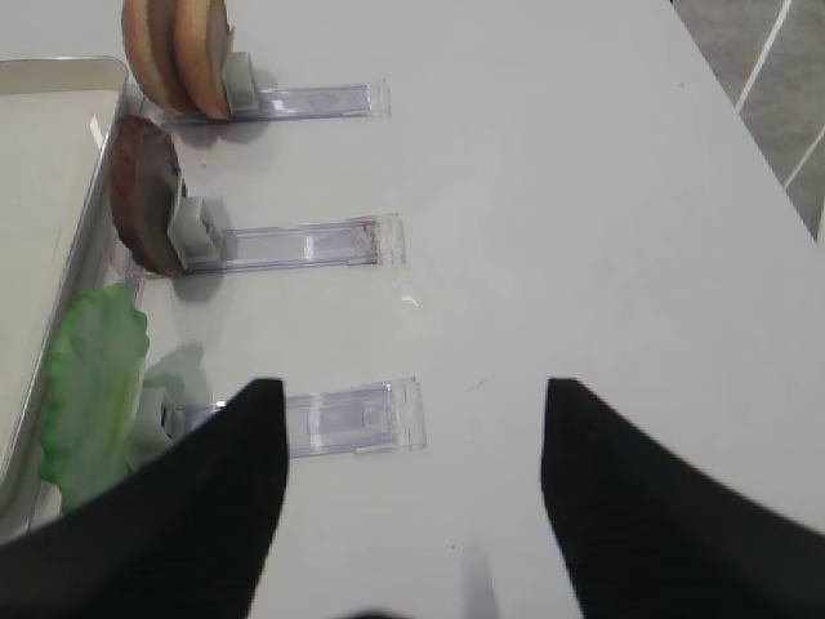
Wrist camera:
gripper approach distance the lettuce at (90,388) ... 0.101 m.
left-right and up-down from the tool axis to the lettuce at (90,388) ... 0.119 m to the left / 0.052 m down.
